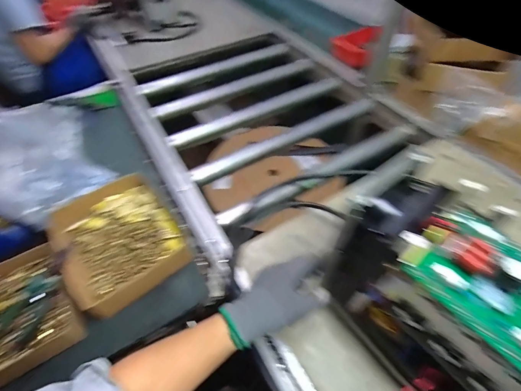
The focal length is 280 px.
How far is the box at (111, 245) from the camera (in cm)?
48.9
